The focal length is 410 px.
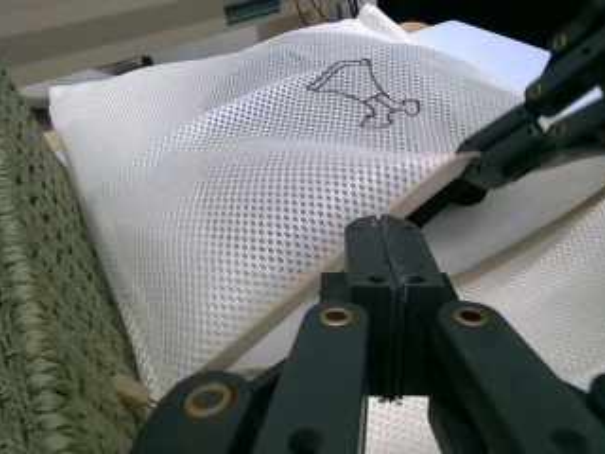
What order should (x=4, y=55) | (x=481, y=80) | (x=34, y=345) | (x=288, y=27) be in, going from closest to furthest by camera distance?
(x=34, y=345) < (x=481, y=80) < (x=4, y=55) < (x=288, y=27)

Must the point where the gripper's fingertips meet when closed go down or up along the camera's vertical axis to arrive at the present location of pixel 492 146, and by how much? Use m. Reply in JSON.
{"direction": "up", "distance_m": 0.047}

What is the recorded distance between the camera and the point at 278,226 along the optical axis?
20.2cm

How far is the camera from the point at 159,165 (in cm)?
26.9

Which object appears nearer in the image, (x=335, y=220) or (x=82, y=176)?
(x=335, y=220)

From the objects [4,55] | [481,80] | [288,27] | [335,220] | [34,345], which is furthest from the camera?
[288,27]

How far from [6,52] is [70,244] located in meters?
1.287

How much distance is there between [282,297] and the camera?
18.8 centimetres

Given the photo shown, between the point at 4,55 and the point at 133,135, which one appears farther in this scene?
the point at 4,55

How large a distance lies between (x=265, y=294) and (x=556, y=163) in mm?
145

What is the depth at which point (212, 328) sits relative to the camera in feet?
0.638

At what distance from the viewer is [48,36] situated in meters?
1.218

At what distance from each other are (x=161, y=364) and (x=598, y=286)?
0.244 m

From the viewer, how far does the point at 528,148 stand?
17.4cm

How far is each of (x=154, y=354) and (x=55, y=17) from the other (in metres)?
1.332

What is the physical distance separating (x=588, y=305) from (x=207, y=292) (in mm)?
208

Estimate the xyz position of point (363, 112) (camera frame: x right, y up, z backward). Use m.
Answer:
(0.040, 0.075, -0.266)

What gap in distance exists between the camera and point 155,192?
257mm

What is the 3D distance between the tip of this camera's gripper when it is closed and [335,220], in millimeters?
83

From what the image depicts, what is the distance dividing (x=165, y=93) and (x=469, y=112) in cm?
26.1

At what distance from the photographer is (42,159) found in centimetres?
27.6

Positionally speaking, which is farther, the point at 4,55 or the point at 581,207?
the point at 4,55

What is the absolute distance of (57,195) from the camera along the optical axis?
25.6 cm

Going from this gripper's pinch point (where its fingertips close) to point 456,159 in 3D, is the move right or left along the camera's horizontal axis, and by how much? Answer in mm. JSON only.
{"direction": "right", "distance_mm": 57}

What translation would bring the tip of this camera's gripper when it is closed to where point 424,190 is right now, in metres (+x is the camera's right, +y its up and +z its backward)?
(0.040, 0.025, -0.083)

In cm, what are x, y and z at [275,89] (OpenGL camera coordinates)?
(-1.8, 9.4, -28.4)

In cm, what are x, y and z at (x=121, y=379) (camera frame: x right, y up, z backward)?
(-7.1, -6.0, -16.7)
